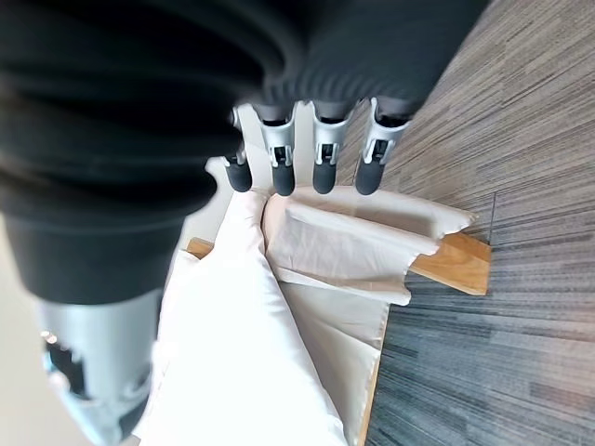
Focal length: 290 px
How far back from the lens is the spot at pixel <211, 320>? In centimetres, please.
54.6 centimetres.
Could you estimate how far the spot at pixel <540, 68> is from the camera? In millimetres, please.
That's 686 millimetres.
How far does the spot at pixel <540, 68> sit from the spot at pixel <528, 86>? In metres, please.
It comes to 0.045 metres.
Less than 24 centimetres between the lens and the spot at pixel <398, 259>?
no
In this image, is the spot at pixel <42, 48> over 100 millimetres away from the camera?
no
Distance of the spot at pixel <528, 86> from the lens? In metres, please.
The camera is 0.701 metres from the spot at pixel <528, 86>.
